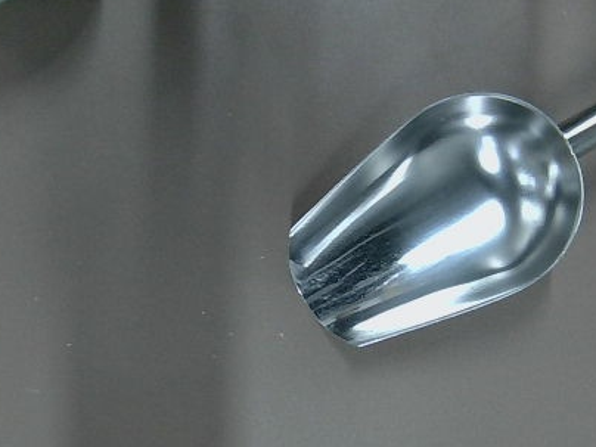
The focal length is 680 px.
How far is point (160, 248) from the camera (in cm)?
36.4
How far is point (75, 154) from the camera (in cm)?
36.3
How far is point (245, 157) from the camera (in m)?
0.360
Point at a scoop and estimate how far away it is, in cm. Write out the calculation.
Location: (443, 219)
Endpoints: (474, 94), (579, 226)
Size in the image = sqrt((579 - 474)^2 + (226 - 94)^2) = 169 px
Real size: about 7.8 cm
Distance = focal length * real size / size in the image = 680 * 7.8 / 169 = 31.4 cm
